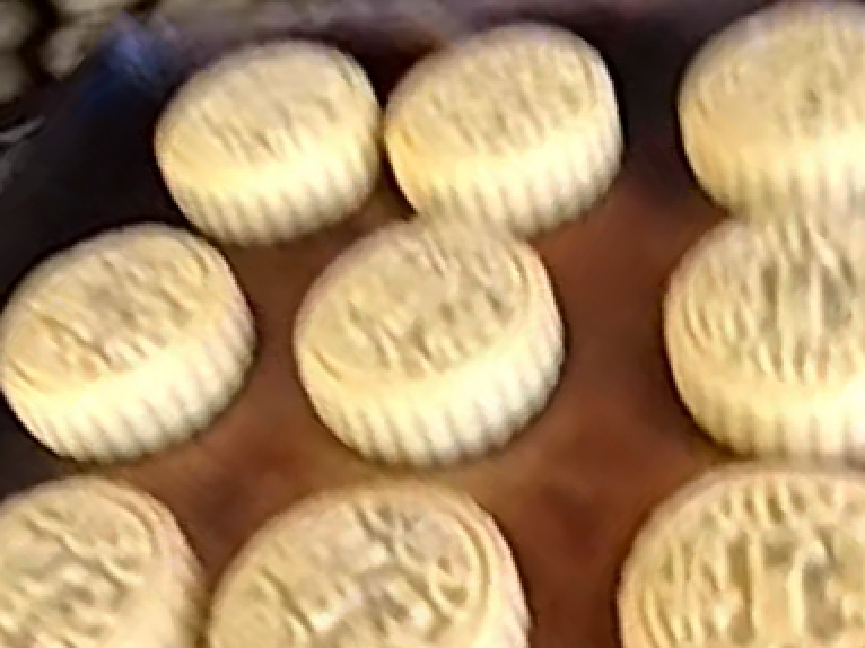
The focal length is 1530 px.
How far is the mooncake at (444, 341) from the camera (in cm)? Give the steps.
Edge pixels: (292, 344), (565, 344)
Actual span ~ 7.6 cm
Span in pixels = 565 - 292 = 273 px
Distance from the camera = focal length * actual span / span in pixels = 1530 * 7.6 / 273 = 42.6 cm
